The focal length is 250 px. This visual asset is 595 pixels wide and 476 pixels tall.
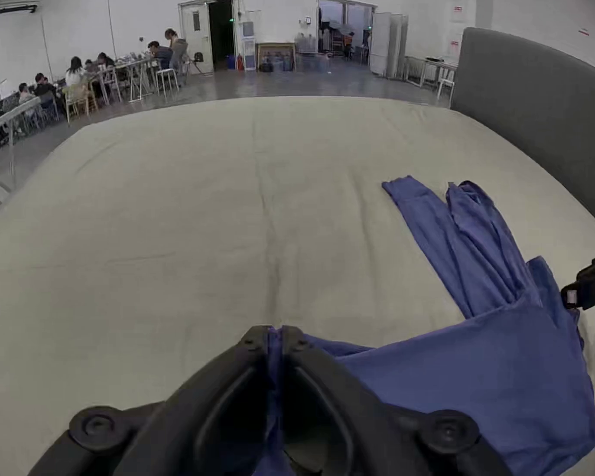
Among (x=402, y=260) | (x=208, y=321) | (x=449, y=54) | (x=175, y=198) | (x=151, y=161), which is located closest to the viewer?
(x=208, y=321)

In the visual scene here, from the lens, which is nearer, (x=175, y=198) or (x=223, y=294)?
(x=223, y=294)

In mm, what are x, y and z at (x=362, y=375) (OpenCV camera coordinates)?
(44, 90, 142)

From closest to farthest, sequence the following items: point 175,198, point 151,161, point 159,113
point 175,198
point 151,161
point 159,113

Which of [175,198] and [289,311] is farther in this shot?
[175,198]

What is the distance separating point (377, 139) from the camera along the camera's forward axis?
0.60 m

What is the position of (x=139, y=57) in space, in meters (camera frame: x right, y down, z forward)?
(-3.018, -3.517, 3.214)

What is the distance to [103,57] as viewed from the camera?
11.025ft

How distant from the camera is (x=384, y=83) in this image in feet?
15.75

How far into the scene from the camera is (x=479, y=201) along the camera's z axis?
38.0 centimetres

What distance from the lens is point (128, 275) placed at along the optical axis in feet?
0.88

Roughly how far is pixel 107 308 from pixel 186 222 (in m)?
0.17

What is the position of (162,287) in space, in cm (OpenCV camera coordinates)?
(-16.1, 6.1, 26.2)

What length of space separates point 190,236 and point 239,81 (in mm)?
5106

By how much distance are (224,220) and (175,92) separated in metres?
4.70

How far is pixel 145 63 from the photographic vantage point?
10.976ft

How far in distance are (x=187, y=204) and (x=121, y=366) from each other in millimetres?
270

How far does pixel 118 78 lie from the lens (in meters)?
3.32

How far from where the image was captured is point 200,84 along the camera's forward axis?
408.8 centimetres

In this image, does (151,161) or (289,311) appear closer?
(289,311)

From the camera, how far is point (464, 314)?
0.25 meters

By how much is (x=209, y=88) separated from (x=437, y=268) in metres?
4.82

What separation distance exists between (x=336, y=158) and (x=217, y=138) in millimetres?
311
